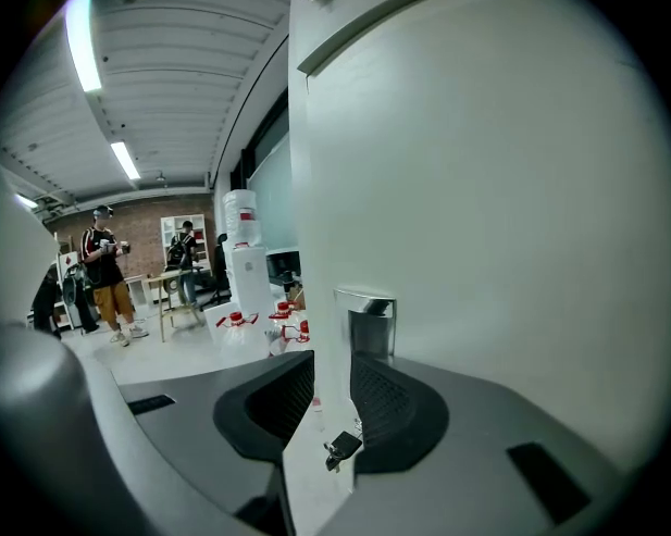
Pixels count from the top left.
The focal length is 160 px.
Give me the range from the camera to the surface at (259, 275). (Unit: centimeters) 123.9
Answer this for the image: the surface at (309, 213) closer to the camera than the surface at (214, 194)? Yes.
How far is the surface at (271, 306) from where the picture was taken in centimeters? 130.5
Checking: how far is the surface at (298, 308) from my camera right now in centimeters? 101.5
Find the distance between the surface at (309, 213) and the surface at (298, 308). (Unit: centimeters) 96.7
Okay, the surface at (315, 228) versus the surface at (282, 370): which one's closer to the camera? surface at (282, 370)
